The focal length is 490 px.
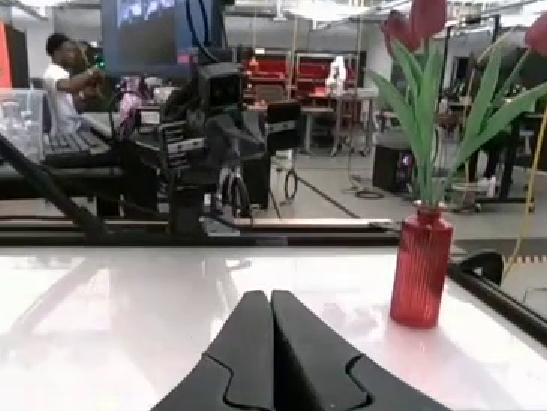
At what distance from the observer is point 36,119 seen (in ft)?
4.165

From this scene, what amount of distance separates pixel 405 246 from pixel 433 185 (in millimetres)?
70

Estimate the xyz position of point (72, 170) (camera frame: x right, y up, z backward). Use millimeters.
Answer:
(-460, 81, -1074)

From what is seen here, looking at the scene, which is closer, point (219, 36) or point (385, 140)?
point (219, 36)

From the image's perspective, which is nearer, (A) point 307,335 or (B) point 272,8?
(A) point 307,335

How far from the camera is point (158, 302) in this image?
549mm

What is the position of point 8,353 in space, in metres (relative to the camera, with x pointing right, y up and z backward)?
(-0.243, -0.135, -0.414)

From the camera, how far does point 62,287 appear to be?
566 mm

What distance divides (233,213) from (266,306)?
0.765m

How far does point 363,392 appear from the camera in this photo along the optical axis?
6.3cm

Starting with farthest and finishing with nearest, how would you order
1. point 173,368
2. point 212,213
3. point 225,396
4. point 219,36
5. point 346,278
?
point 219,36 → point 212,213 → point 346,278 → point 173,368 → point 225,396

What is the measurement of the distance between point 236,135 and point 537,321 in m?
0.388

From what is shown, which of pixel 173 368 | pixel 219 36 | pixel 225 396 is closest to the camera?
pixel 225 396

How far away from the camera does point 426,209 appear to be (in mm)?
528

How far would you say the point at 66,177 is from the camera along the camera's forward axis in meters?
1.051

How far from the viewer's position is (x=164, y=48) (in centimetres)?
119.3

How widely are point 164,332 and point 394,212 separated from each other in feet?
14.812

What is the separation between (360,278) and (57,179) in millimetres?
712

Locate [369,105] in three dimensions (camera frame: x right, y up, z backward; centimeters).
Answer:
(110.3, 116.1, -592.7)

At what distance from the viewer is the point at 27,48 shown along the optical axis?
14.815 ft

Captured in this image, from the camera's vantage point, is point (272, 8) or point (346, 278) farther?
point (272, 8)

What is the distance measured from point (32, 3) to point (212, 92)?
4686mm

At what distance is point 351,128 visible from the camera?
6007mm
